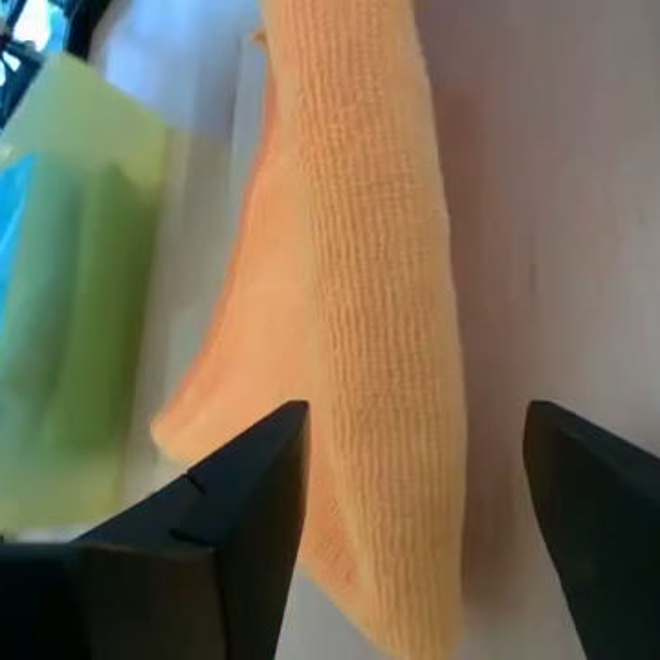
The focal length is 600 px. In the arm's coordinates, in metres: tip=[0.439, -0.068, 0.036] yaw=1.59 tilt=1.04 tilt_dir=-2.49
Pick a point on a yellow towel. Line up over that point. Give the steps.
Yellow towel: at (332, 336)
Where the gripper would land: (444, 446)
Gap right in the image ~ -0.013 m
Gap up in the image ~ 0.021 m
Image right, in the arm's axes = (cos(yaw), sin(yaw)) = (cos(1.59), sin(1.59)) = (-0.019, 1.000)
Image up, in the arm's axes = (-sin(yaw), cos(yaw)) = (-1.000, -0.019)
Move = gap right * image right + gap up * image up = -0.013 * (-0.019, 1.000) + 0.021 * (-1.000, -0.019) = (-0.021, -0.013) m
Target = tip + move = (0.439, -0.068) + (-0.021, -0.013) = (0.418, -0.081) m
Length of the move = sqrt((-0.021)**2 + (-0.013)**2) = 0.025 m
Lined up before the move (within 0.02 m)? 0.025 >= 0.02, so no
